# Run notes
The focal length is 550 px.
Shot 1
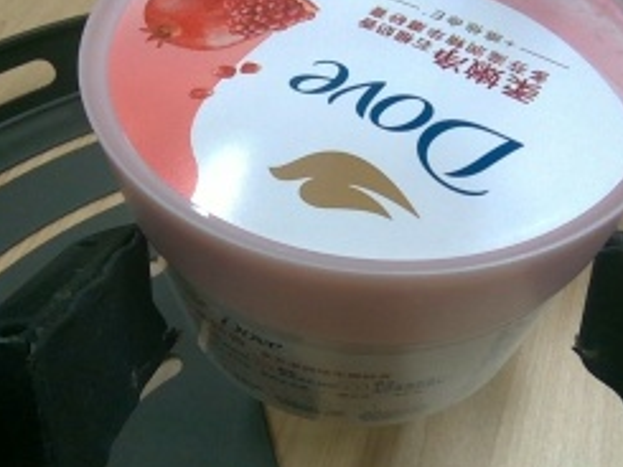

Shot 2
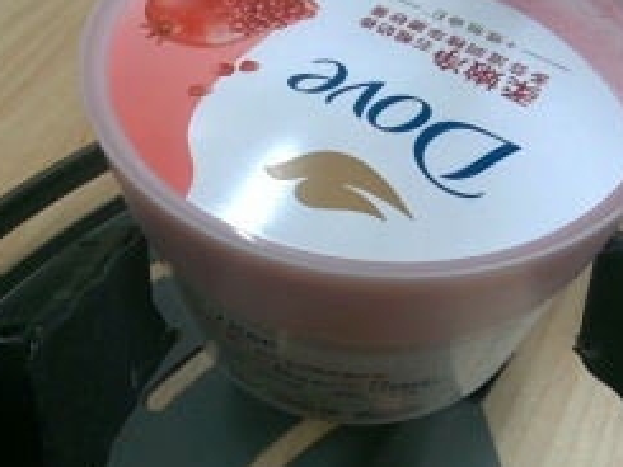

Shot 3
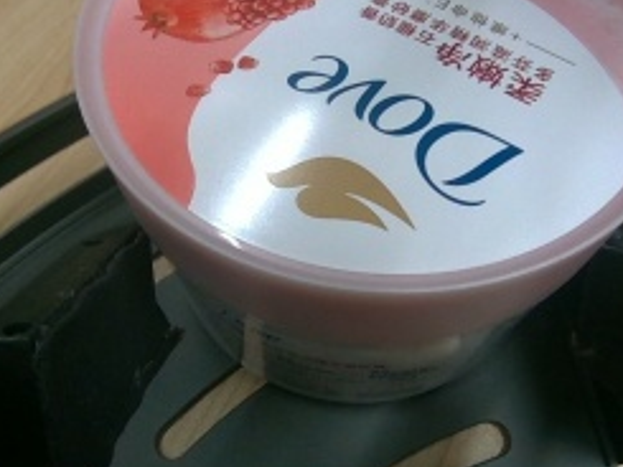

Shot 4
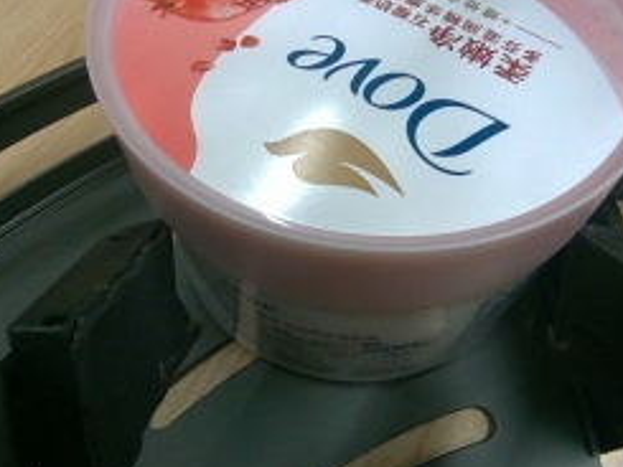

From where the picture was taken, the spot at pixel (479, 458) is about 12.4 cm away.
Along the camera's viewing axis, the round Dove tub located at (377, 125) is 8.1 cm out.
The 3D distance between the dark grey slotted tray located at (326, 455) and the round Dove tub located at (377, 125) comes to 7.9 cm.
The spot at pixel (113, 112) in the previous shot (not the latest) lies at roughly 8.5 cm from the camera.
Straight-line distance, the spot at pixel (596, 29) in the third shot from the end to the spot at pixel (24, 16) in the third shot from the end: 30.6 cm.
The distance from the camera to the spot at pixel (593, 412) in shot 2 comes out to 16.7 cm.
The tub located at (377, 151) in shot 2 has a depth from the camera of 6.6 cm.
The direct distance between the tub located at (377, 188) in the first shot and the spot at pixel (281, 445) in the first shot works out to 13.0 cm.
